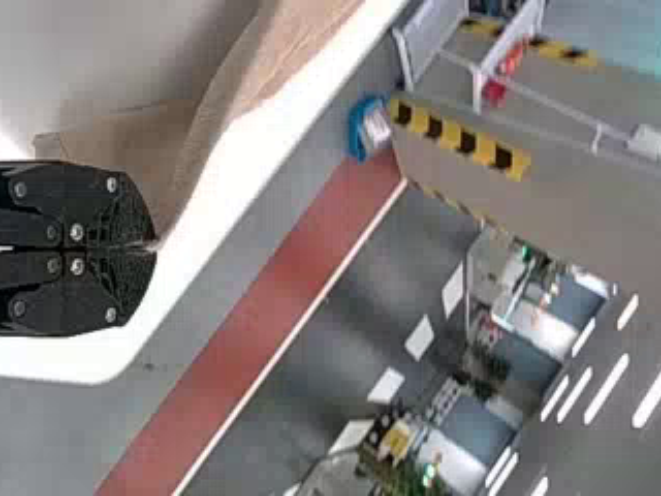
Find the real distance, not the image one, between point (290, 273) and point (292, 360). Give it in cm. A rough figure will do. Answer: 105 cm
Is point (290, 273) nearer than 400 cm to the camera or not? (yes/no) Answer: yes
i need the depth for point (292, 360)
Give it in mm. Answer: 3373 mm
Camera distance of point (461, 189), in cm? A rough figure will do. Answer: 270 cm
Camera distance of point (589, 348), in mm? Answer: 11108 mm
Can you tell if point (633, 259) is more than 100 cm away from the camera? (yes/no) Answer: yes
